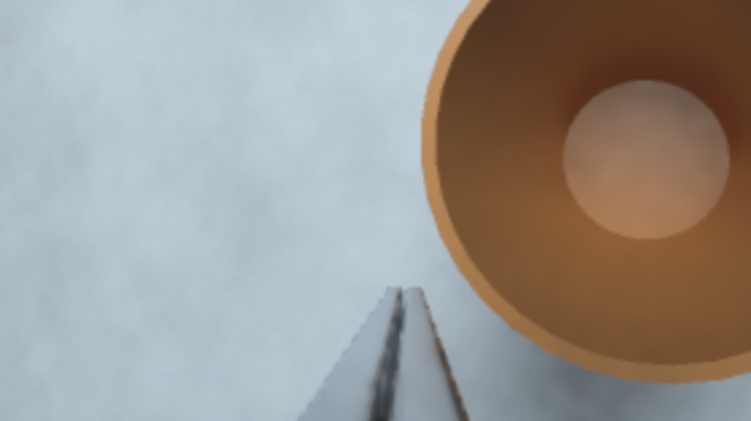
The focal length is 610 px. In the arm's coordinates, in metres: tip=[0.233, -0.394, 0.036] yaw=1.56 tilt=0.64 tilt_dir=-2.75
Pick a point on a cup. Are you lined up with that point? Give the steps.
Cup: pixel (671, 143)
Spot straight below the gripper: (525, 246)
Error right in the image: about 0.049 m
Error up in the image: about 0.035 m
Image right, in the arm's axes = (cos(yaw), sin(yaw)) = (cos(1.56), sin(1.56)) = (0.011, 1.000)
Image up, in the arm's axes = (-sin(yaw), cos(yaw)) = (-1.000, 0.011)
Move = error right * image right + error up * image up = 0.049 * (0.011, 1.000) + 0.035 * (-1.000, 0.011) = (-0.034, 0.049) m
Goal = tip + move = (0.233, -0.394) + (-0.034, 0.049) = (0.199, -0.345) m
Distance to move = sqrt((-0.034)^2 + 0.049^2) = 0.060 m
Lined up (within 0.02 m)? 0.060 >= 0.02, so no
